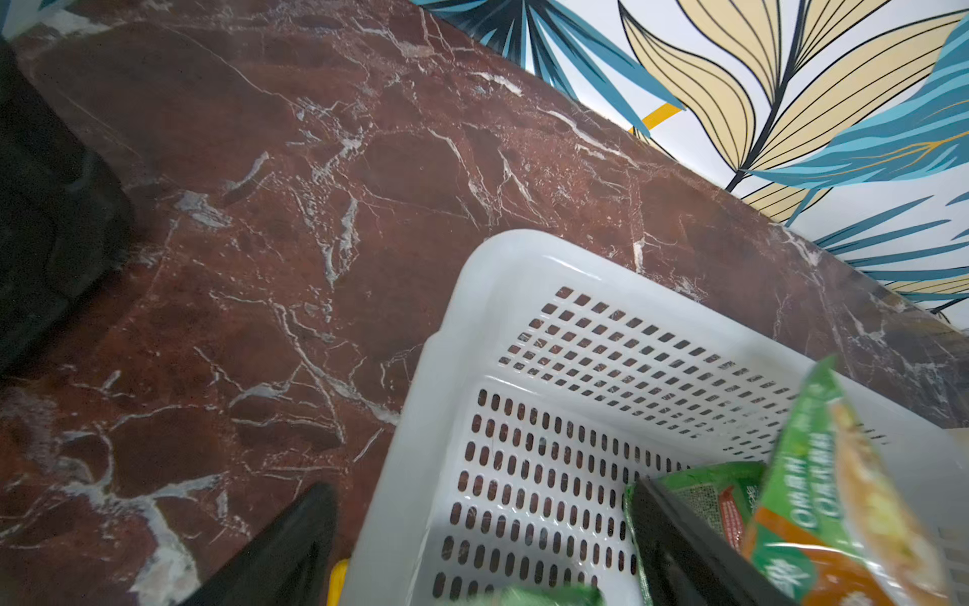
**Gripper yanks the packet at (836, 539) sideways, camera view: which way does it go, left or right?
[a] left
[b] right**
a

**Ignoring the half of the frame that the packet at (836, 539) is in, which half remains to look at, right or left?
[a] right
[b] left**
b

